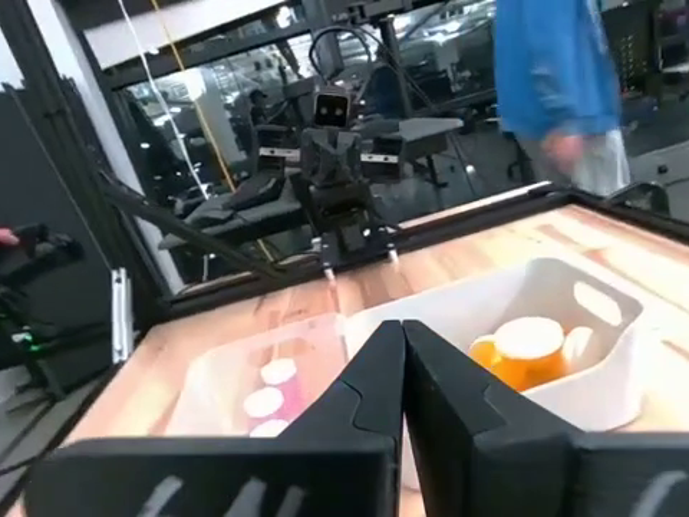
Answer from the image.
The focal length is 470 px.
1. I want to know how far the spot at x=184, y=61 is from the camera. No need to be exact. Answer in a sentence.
The spot at x=184, y=61 sits 3.6 m from the camera.
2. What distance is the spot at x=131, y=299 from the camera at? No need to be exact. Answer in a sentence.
The spot at x=131, y=299 appears at a camera distance of 0.7 m.
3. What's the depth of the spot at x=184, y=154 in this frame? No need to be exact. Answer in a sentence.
The spot at x=184, y=154 sits 3.7 m from the camera.
